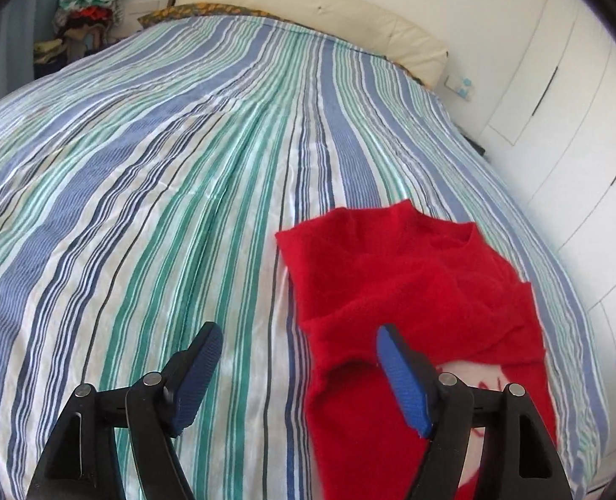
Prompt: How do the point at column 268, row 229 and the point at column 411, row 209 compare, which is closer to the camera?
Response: point at column 268, row 229

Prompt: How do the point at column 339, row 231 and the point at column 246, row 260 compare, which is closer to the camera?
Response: point at column 246, row 260

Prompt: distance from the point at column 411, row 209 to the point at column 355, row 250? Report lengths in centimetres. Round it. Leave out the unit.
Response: 11

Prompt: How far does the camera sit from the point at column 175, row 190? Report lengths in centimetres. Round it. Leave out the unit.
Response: 23

